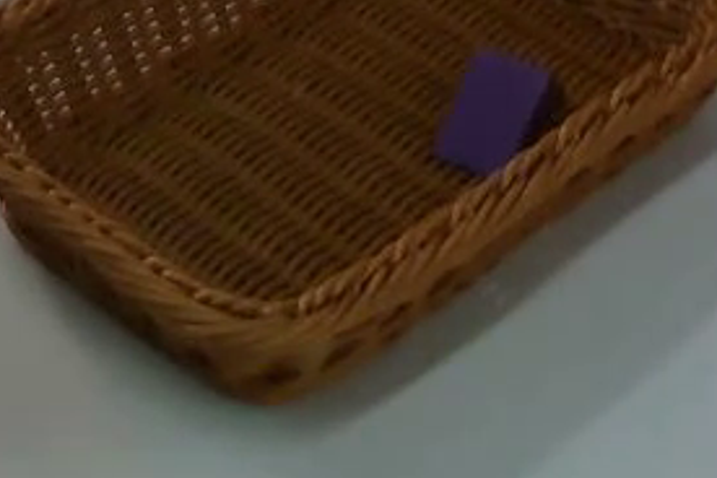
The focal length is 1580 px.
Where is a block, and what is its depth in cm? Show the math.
Location: (497, 110)
Edges: (475, 175), (526, 62)
Size in pixels = √((526 - 475)² + (175 - 62)²) = 124 px
Physical size ≈ 4.3 cm
Distance = focal length · physical size / size in pixels = 1580 · 4.3 / 124 = 54.8 cm
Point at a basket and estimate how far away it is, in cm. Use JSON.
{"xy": [162, 276], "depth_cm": 46.4}
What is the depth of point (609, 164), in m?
0.561
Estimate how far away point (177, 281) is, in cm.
46.1
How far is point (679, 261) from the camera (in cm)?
55.0
